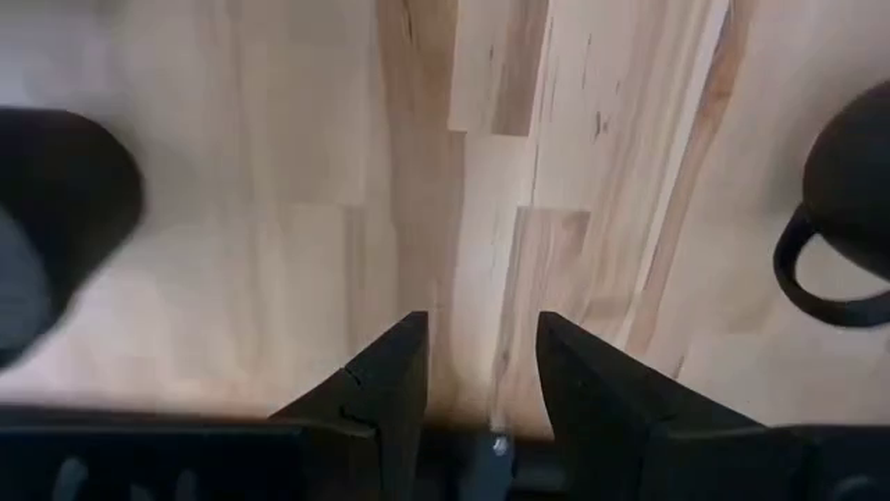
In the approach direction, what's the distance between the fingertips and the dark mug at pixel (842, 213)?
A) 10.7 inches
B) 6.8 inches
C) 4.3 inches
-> C
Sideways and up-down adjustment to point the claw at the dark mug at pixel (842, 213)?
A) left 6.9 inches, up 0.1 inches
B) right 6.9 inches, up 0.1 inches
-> B
